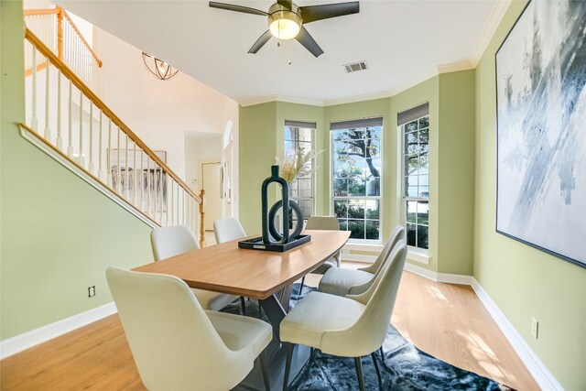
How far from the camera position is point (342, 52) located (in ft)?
9.55

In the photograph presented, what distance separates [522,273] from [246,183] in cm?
368

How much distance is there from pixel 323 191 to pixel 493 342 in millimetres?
3049

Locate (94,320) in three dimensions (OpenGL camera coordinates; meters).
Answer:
(-1.78, -1.13, -2.35)

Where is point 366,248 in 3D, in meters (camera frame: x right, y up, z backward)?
(1.20, -0.87, -4.28)

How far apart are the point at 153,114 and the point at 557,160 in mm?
6558

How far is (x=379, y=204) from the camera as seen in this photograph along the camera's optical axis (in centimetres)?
432

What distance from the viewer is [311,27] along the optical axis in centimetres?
247

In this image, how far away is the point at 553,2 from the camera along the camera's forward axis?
1382mm

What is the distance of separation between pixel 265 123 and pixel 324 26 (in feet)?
6.81

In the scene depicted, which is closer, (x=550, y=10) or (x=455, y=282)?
(x=550, y=10)

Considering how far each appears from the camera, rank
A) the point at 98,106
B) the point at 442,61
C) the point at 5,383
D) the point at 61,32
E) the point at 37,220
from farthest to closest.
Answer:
the point at 61,32
the point at 442,61
the point at 98,106
the point at 37,220
the point at 5,383

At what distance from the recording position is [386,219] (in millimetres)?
4246

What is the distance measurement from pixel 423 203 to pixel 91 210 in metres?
3.90

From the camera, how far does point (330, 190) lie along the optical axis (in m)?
4.61

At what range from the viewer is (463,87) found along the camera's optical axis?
3.15m

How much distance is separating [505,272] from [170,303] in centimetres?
253

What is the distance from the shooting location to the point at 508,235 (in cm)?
200

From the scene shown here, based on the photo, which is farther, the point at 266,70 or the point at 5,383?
the point at 266,70

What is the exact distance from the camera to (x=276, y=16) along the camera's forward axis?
1851 millimetres

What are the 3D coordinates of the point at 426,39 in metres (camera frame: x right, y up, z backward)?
(1.36, 1.59, -2.67)

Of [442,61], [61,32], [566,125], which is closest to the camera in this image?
[566,125]

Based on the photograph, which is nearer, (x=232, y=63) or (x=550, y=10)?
(x=550, y=10)
